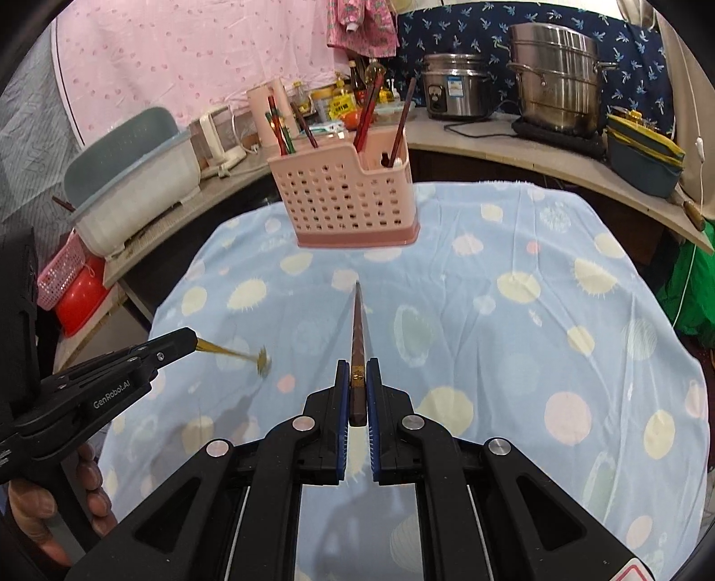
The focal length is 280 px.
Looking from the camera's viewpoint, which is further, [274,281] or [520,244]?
[274,281]

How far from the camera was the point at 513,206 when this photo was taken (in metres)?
0.36

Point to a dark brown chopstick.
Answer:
(357, 322)

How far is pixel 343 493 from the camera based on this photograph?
0.550 ft

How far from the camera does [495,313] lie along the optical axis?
9.95 inches

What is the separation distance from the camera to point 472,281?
290 mm

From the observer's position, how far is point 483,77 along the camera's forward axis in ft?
2.17

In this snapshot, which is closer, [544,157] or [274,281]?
[274,281]

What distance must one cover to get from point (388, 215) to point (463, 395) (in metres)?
0.24

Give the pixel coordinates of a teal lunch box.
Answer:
(645, 151)

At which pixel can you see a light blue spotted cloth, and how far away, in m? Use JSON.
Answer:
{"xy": [514, 340], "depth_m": 0.226}

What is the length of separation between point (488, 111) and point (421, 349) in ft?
3.17

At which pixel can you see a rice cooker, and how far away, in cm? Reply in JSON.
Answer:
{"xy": [456, 83], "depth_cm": 68.8}

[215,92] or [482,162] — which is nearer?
[482,162]

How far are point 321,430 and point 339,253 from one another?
0.32 metres

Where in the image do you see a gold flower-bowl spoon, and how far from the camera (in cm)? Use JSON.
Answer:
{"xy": [236, 353], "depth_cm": 29.2}

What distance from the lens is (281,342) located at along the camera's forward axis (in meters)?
0.29

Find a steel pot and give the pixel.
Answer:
(555, 75)

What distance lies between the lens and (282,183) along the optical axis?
0.37 meters

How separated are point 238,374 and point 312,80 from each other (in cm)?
128.8

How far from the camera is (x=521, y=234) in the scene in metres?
0.32

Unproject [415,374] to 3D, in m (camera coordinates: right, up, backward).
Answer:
(0.051, -0.073, -0.231)

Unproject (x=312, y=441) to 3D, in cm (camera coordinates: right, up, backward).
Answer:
(-1.3, -4.4, -7.2)
